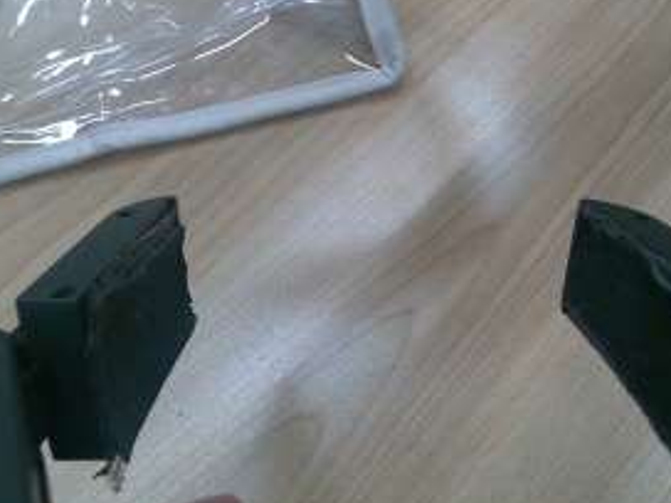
How far away from the viewer does the spot at column 299, row 176 sit? [centimeters] Round it.
18
Would you say the spot at column 393, row 499 lies more than 7 centimetres from where the camera is?
yes
Find which of the spot at column 613, row 309 and the spot at column 164, row 181 lies farther from the camera.
spot at column 164, row 181
I need to know which of the spot at column 563, row 228 and the spot at column 275, row 469 is farther from the camera.
spot at column 563, row 228
Measure the straight-line distance from the spot at column 164, row 181 to the spot at column 613, row 309. [centimeters] Round it.
14
Could you work out the distance between the spot at column 151, row 427 and the spot at column 299, row 176? [centimeters] Round it.
9
Along the viewing direction, how far away is the spot at column 151, row 427? [centimeters] Round it.
15
Find the distance between the spot at column 275, row 469 and the spot at column 563, row 228. [centimeters] Round it.
11
